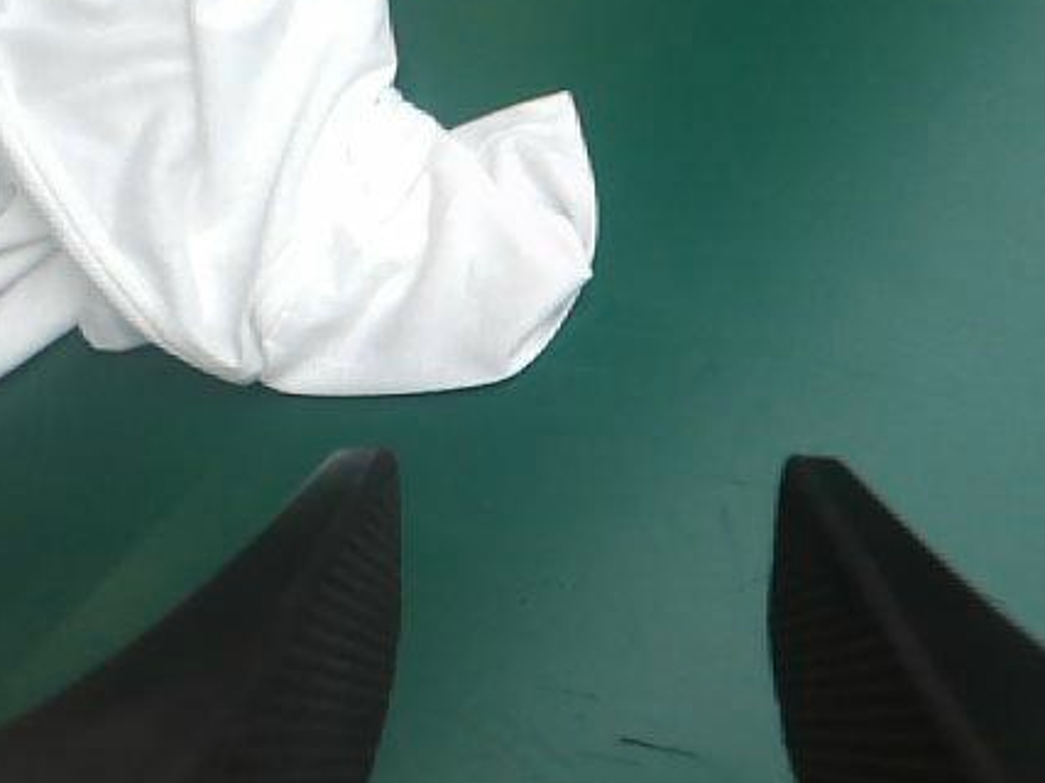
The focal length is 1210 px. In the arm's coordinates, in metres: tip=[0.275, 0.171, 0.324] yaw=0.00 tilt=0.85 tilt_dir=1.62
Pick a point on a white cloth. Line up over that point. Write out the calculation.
White cloth: at (111, 108)
Going straight down, the gripper lands at: (621, 753)
Gap right in the picture ≈ -0.166 m
Gap up in the picture ≈ 0.189 m
Picture right, in the arm's axes = (cos(yaw), sin(yaw)) = (cos(0.00), sin(0.00)) = (1.000, 0.000)
Picture up, in the arm's axes = (-sin(yaw), cos(yaw)) = (0.000, 1.000)
Move = gap right * picture right + gap up * picture up = -0.166 * (1.000, 0.000) + 0.189 * (0.000, 1.000) = (-0.166, 0.189) m
New position = tip + move = (0.275, 0.171) + (-0.166, 0.189) = (0.109, 0.360) m
Distance to move = sqrt((-0.166)^2 + 0.189^2) = 0.252 m
Lined up already (within 0.02 m)? 0.252 >= 0.02, so no
